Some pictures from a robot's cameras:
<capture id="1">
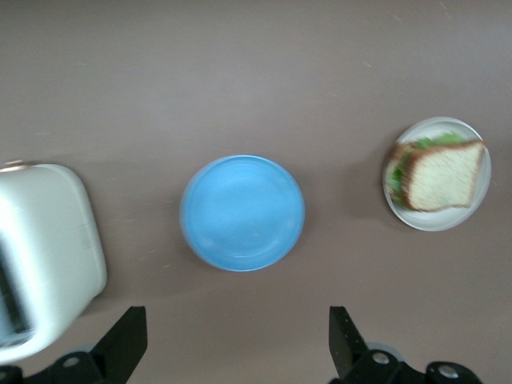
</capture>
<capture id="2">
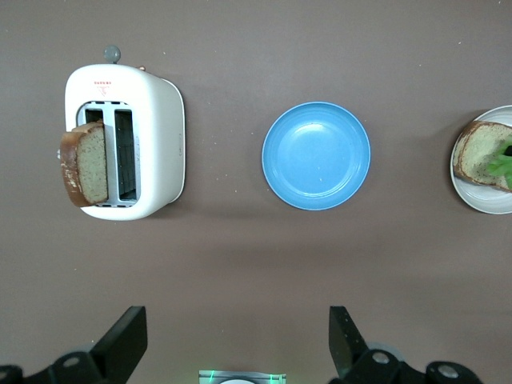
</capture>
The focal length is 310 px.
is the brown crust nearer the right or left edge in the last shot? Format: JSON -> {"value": "left"}
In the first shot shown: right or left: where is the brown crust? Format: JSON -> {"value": "right"}
